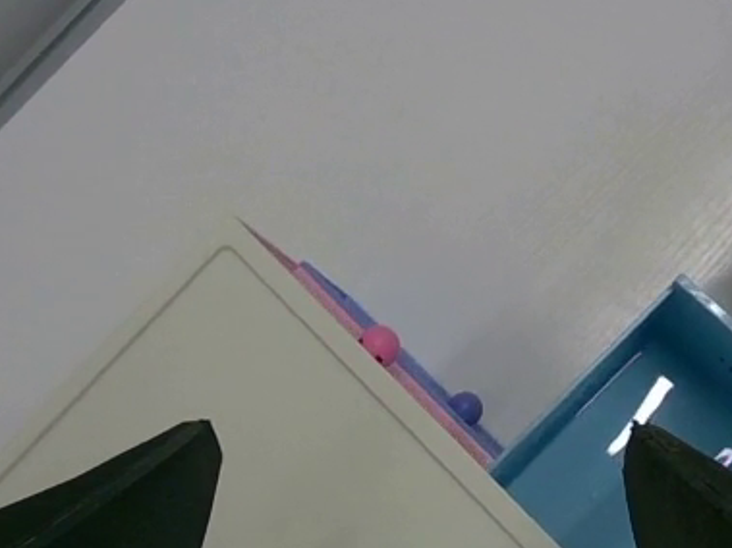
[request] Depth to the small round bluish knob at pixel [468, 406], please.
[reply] about 41.1 cm
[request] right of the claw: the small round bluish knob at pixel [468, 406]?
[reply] yep
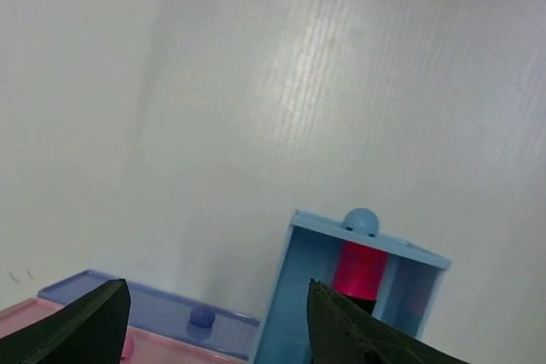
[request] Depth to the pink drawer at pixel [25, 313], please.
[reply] about 29.1 cm
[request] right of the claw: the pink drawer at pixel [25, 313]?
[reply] nope
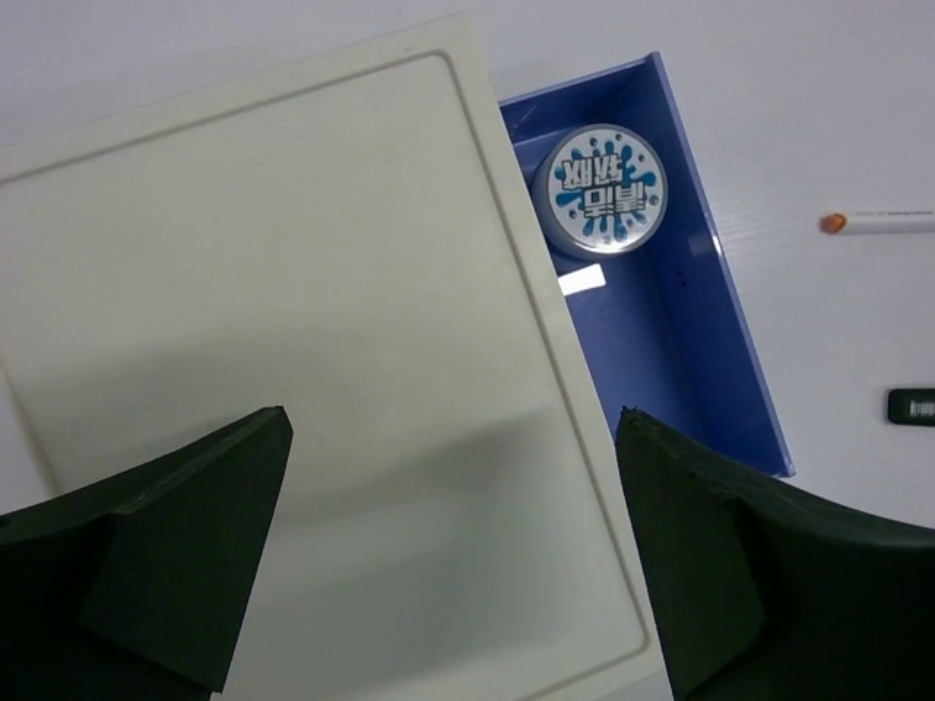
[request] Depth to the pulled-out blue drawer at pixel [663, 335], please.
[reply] about 35.6 cm
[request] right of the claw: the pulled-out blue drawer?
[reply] yep
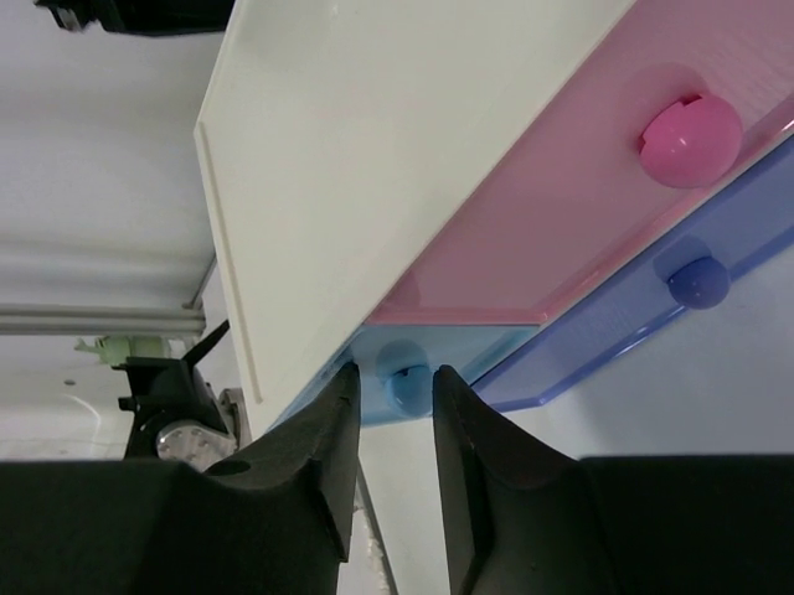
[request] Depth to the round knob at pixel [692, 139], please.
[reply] about 9.7 cm
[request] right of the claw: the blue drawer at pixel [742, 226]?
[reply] yep
